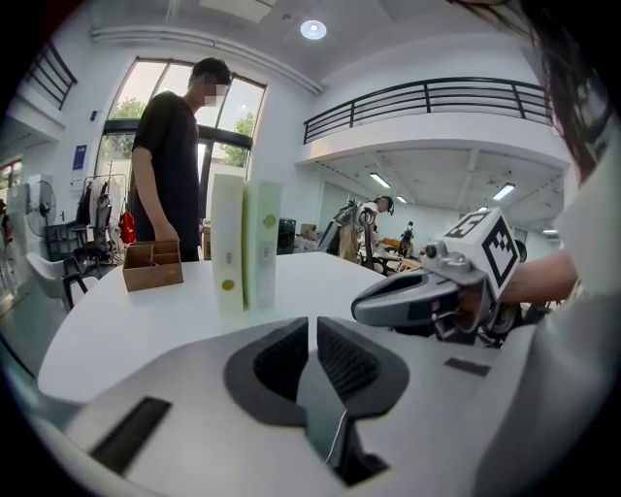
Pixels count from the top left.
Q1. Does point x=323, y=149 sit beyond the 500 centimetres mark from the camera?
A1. no

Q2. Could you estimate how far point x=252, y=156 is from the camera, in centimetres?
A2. 291.6 centimetres

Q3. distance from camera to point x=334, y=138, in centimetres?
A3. 257.6 centimetres

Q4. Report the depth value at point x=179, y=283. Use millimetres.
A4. 370 millimetres

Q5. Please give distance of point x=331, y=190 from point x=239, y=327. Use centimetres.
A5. 505.4 centimetres

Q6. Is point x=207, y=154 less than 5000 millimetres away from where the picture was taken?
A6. yes

